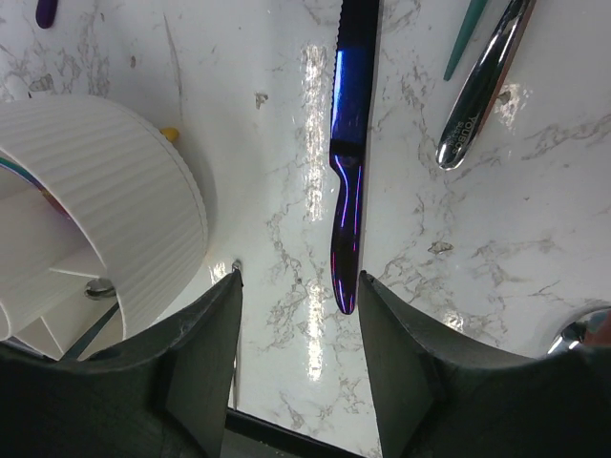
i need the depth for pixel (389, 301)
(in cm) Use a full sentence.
In camera coordinates, pixel (389, 301) has a depth of 11.0 cm.

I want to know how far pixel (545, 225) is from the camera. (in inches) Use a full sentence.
Pixel (545, 225) sits 7.1 in from the camera.

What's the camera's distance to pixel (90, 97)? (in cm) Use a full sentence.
The camera sees pixel (90, 97) at a depth of 20.9 cm.

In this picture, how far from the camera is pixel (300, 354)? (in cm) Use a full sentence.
Relative to the camera, pixel (300, 354) sits at a depth of 29.3 cm.

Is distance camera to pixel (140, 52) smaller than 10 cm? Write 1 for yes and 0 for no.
0

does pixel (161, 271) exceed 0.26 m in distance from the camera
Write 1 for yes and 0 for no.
0

